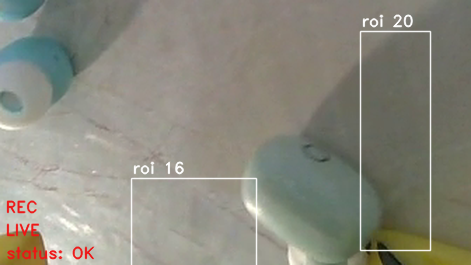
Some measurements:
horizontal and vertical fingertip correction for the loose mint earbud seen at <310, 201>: Right 0.016m and up 0.014m
